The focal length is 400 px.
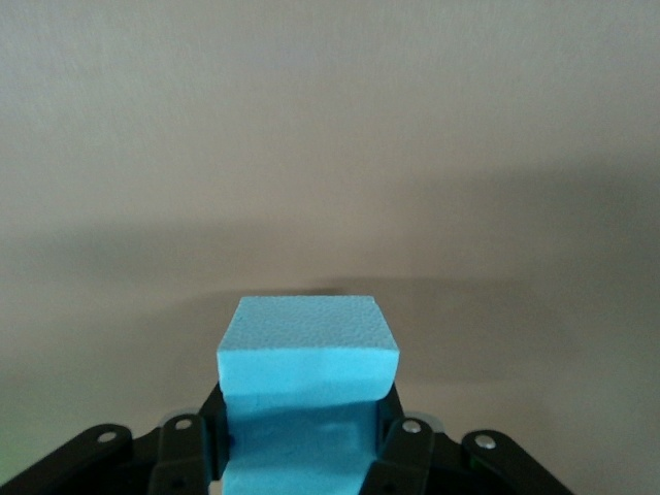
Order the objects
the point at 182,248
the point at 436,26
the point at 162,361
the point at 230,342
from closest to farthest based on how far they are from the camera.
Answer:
the point at 230,342 < the point at 436,26 < the point at 182,248 < the point at 162,361

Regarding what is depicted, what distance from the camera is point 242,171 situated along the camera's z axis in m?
0.20

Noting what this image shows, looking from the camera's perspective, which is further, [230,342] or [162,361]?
[162,361]

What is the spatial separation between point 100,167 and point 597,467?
1.153 feet

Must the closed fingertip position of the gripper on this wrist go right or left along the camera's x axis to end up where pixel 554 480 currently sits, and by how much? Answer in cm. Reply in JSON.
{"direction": "right", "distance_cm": 6.2}

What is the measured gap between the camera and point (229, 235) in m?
0.21

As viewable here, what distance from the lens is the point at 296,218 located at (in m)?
0.21

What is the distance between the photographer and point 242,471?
0.426ft

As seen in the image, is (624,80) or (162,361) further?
(162,361)

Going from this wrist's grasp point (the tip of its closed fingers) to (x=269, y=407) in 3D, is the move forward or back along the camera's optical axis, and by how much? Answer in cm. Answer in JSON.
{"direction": "back", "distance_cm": 4.0}

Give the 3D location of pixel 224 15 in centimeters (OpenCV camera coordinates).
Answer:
(-5.0, -10.8, 18.1)

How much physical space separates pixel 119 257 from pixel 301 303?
0.12 meters

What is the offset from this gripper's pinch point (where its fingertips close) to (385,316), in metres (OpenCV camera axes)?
(0.040, -0.026, 0.062)

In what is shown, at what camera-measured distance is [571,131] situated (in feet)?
0.64

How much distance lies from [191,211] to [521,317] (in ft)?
0.63

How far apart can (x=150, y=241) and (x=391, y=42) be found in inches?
6.25

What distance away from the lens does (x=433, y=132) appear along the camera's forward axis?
19.6 cm

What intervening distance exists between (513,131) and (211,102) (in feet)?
0.48

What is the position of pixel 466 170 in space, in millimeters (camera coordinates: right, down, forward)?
(67, -41, 202)

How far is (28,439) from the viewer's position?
10.13 inches

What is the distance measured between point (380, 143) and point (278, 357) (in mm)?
122

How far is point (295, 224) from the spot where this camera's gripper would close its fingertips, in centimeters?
9.1

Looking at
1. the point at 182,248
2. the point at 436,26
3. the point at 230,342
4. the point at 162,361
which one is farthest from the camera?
the point at 162,361

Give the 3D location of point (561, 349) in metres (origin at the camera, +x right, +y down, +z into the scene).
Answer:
(0.134, 0.057, 0.233)

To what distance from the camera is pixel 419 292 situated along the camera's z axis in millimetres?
223

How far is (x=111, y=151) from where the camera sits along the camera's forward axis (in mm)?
201
